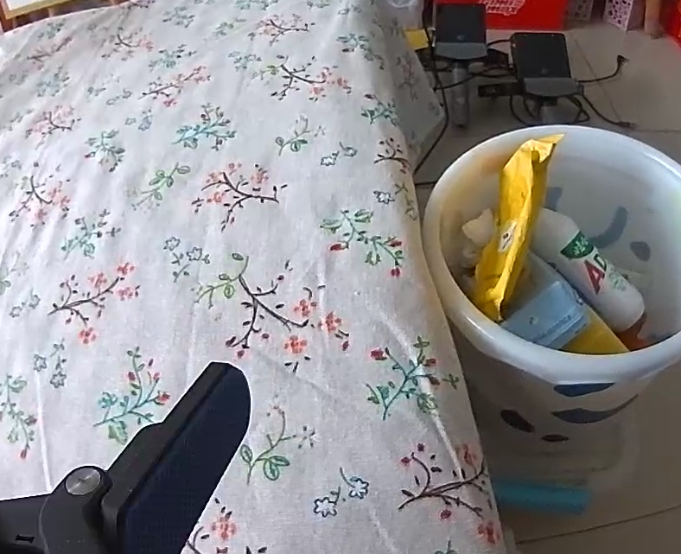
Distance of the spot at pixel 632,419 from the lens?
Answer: approx. 38.5 centimeters
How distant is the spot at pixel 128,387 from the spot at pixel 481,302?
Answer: approx. 18.9 centimeters
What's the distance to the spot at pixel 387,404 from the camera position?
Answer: approx. 22.1 centimeters
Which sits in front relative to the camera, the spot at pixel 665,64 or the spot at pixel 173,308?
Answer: the spot at pixel 173,308
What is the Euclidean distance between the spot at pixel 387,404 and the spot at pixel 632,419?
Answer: approx. 28.0 centimeters
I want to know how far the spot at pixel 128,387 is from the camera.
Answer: approx. 24.3 centimeters
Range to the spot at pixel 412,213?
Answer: approx. 29.3 centimeters
